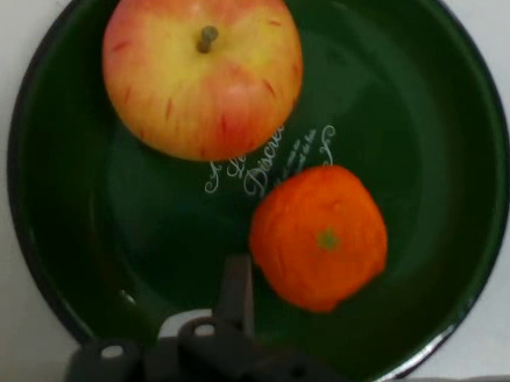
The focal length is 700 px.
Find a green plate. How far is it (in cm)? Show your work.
Position in the image: (128, 228)
Opposite edges: (15, 107), (509, 180)
Size in the image = sqrt((509 - 15)^2 + (180 - 107)^2) = 499 px
Actual size: about 21.9 cm
Depth = focal length * actual size / size in the image = 700 * 21.9 / 499 = 30.7 cm
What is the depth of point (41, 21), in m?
0.344
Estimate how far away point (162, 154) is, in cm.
33.6
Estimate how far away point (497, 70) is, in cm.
36.4
